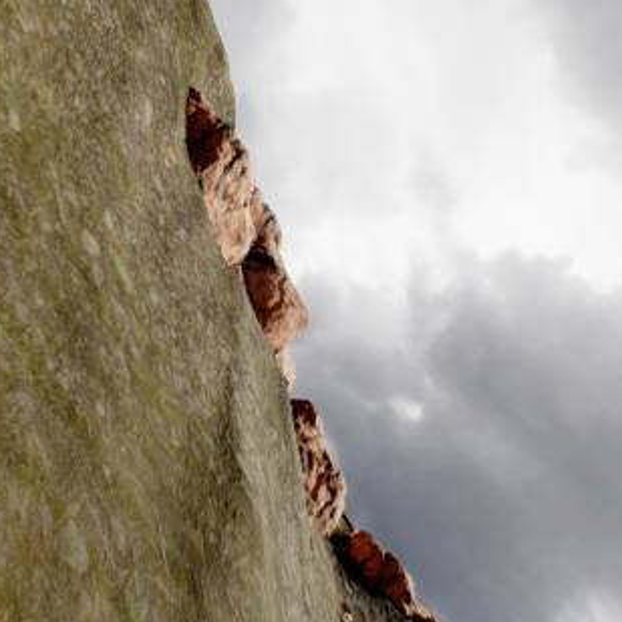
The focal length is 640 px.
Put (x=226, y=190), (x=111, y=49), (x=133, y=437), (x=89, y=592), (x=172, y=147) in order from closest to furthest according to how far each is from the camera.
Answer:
1. (x=89, y=592)
2. (x=133, y=437)
3. (x=111, y=49)
4. (x=172, y=147)
5. (x=226, y=190)

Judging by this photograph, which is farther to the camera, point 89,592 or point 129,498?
point 129,498

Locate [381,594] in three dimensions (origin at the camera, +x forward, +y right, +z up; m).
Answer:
(63.80, 5.80, -25.65)

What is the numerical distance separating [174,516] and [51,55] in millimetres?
20318

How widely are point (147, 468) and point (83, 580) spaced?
21.9 ft

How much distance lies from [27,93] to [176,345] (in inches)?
533

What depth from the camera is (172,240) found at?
126ft

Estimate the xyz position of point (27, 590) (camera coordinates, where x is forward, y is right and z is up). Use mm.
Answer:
(13239, -5899, -5673)

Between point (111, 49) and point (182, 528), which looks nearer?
point (182, 528)

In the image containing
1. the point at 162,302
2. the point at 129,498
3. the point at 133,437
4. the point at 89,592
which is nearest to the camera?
the point at 89,592

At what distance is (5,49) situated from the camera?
72.8 feet

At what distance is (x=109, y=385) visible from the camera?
21702 mm

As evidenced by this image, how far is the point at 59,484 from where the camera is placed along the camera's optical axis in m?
16.1

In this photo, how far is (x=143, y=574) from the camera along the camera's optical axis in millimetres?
18276

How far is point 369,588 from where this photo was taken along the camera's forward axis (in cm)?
6296

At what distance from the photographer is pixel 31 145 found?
22.5 m

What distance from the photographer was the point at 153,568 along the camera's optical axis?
19.0 m

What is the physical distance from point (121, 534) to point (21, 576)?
4.95 meters

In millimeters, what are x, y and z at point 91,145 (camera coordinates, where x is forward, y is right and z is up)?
(28463, -10389, 7765)

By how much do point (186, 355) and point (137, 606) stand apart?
52.1ft

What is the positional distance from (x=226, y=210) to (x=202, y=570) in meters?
39.0

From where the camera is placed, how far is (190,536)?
2229 cm

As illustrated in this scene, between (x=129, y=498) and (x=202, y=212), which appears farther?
(x=202, y=212)
